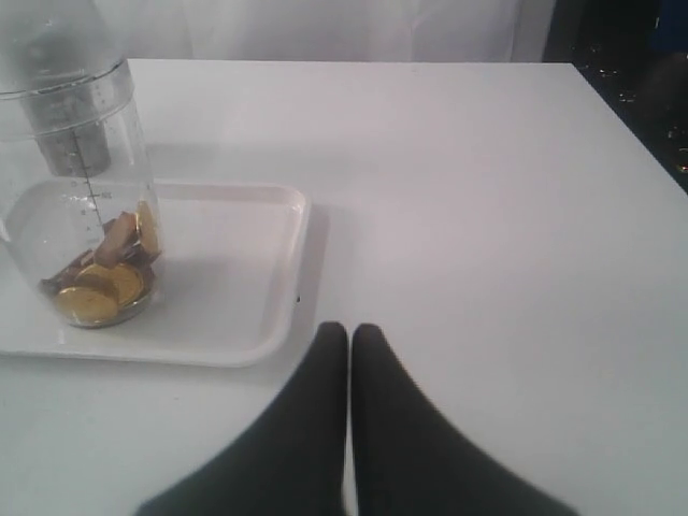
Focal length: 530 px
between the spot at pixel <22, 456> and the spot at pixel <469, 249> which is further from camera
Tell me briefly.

I'd go with the spot at pixel <469, 249>.

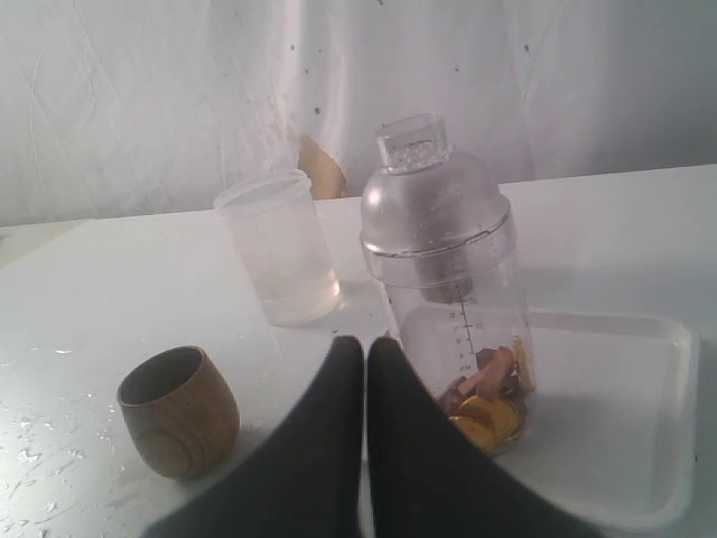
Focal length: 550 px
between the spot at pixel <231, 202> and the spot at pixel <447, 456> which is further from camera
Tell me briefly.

I'd go with the spot at pixel <231, 202>.

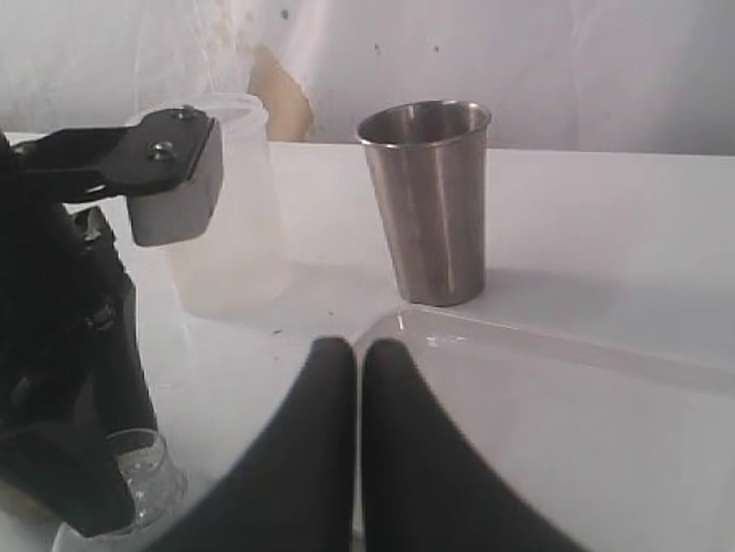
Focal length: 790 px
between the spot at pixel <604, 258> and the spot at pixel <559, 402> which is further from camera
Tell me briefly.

I'd go with the spot at pixel <604, 258>.

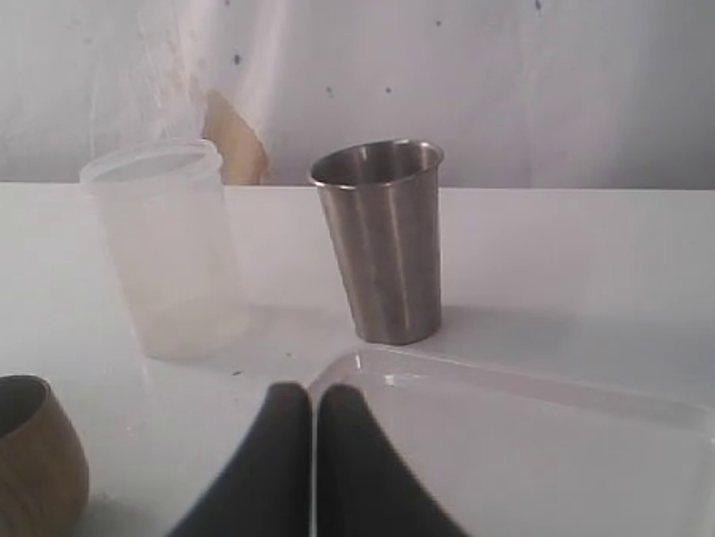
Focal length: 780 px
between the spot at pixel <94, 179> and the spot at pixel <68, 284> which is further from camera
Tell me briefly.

I'd go with the spot at pixel <68, 284>.

